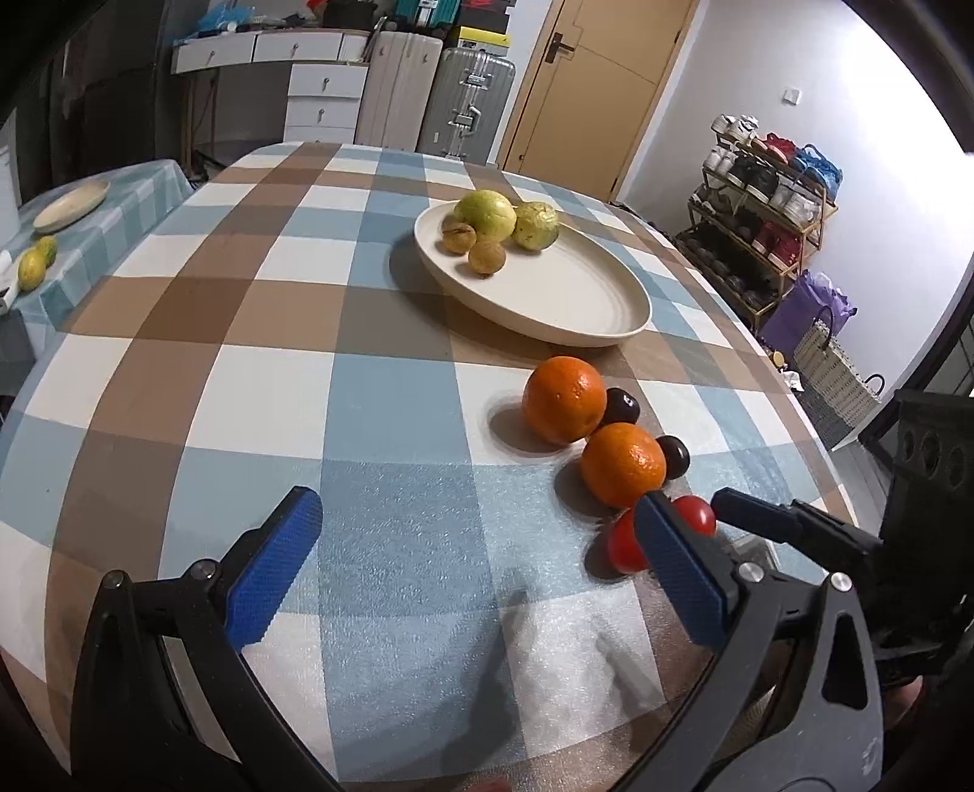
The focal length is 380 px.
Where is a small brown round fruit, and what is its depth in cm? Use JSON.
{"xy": [488, 257], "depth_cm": 30.4}
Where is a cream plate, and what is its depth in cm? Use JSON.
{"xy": [573, 295], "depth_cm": 33.4}
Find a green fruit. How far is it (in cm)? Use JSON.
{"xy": [485, 210], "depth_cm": 32.9}
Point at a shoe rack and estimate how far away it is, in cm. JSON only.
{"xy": [776, 218], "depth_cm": 127.5}
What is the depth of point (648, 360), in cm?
31.9
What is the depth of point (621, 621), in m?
0.151
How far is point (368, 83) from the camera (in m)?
1.346
